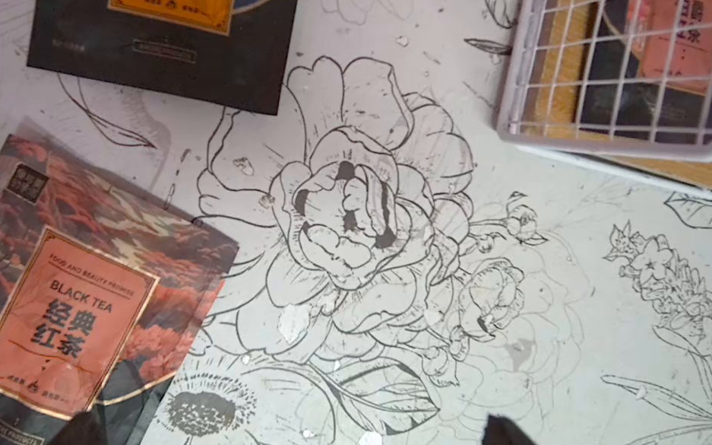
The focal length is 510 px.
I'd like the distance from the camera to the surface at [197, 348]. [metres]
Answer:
approx. 0.176 m
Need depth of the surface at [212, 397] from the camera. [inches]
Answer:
approx. 7.1 in
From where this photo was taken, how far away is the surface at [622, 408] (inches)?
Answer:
approx. 9.9 in
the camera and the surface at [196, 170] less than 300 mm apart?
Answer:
yes
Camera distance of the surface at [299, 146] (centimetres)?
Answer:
approx. 17.5 cm
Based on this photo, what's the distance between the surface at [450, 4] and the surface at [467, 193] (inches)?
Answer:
approx. 2.6 in
